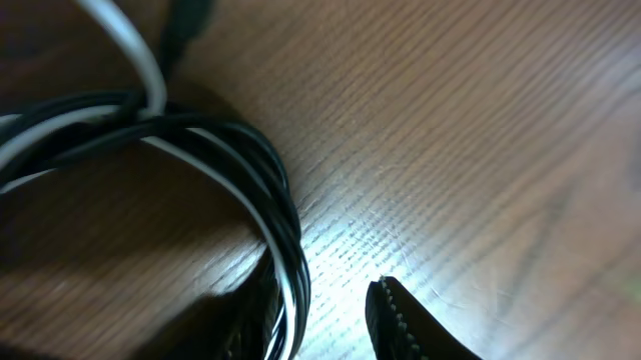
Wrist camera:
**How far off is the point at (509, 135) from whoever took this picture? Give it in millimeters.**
Approx. 151 millimeters.

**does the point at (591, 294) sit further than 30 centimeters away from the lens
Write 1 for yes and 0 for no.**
0

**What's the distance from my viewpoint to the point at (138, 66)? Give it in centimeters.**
Approx. 10.3 centimeters.

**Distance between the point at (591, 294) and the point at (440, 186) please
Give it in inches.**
Approx. 5.0 inches.

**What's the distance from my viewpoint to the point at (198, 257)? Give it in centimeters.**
Approx. 11.9 centimeters.

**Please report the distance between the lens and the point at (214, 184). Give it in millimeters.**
Approx. 117 millimeters.

